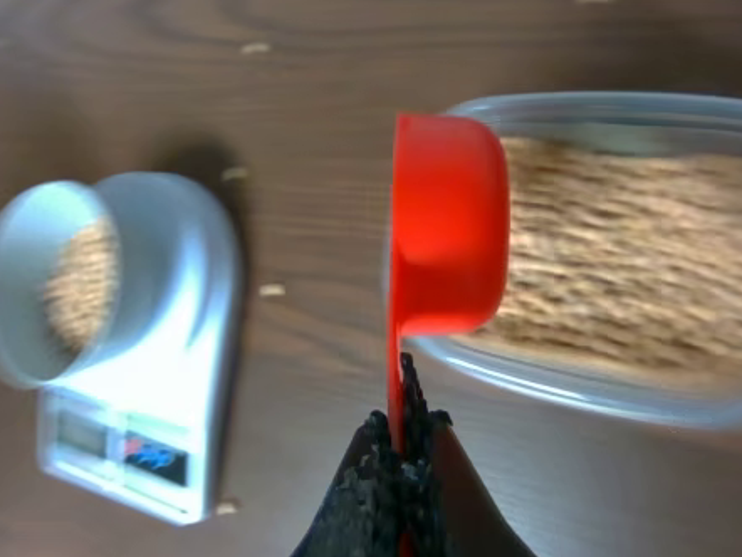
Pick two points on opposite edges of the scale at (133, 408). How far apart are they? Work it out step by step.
Real size ≈ 22.4 cm
Edge pixels: (118, 500), (164, 175)
Size in the image = √((164 − 118)² + (500 − 175)²) = 328 px
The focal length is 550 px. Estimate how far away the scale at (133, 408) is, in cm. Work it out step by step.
Distance = focal length × real size / size in the image = 550 × 22.4 / 328 = 37.6 cm
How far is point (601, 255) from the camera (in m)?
0.232
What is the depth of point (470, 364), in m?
0.219
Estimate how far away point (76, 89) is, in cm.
45.8
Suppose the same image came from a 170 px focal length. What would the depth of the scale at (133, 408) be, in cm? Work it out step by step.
Distance = focal length × real size / size in the image = 170 × 22.4 / 328 = 11.6 cm
